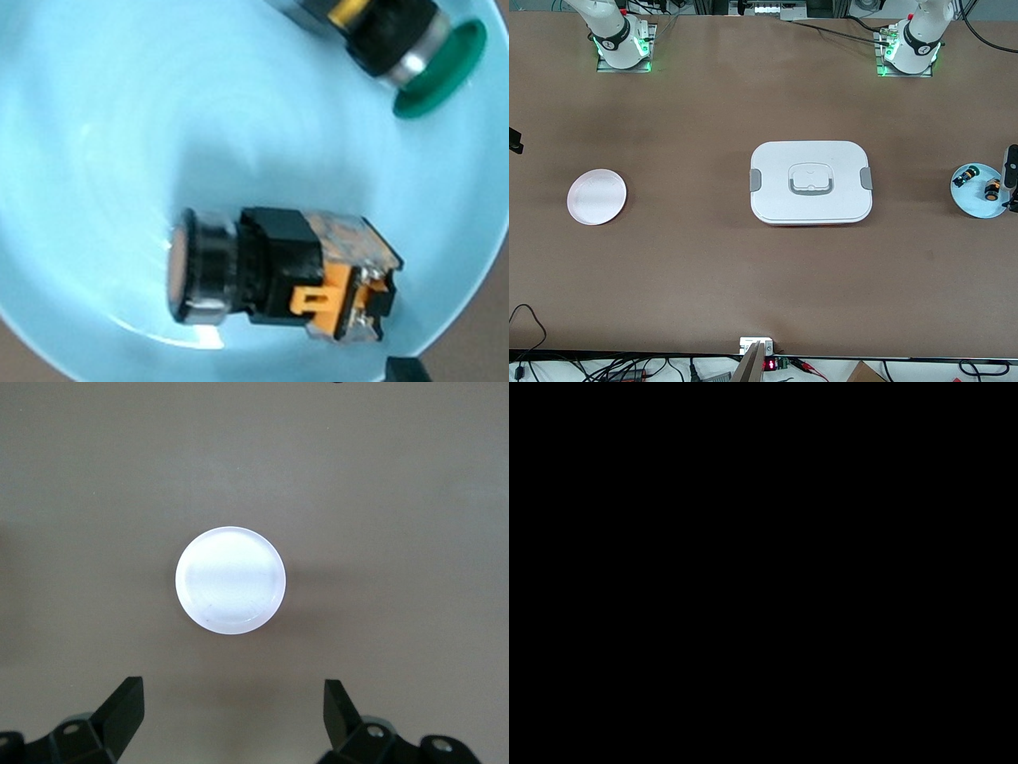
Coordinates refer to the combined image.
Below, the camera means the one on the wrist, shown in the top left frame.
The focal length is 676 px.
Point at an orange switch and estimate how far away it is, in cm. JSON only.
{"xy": [271, 266], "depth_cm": 19.7}
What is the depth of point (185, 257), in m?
0.195
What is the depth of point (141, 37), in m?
0.221
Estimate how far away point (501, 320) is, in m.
0.248
